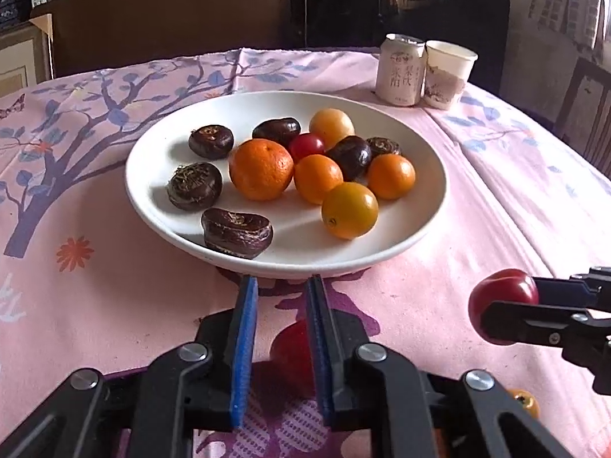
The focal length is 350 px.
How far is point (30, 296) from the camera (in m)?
0.190
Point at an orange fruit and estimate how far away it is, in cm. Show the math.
Location: (261, 167)
Edges: (229, 170), (293, 170)
Span in the image = 293 − 229 = 64 px
Actual span ≈ 4.6 cm
Depth = focal length × actual span ÷ span in the image = 350 × 4.6 ÷ 64 = 25.2 cm
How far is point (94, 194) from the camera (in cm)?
27.6
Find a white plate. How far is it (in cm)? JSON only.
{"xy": [302, 250], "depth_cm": 22.6}
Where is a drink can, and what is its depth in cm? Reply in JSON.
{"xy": [400, 70], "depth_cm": 41.3}
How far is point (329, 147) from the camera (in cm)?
30.1
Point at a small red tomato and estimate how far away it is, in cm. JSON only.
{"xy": [289, 353], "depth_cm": 14.8}
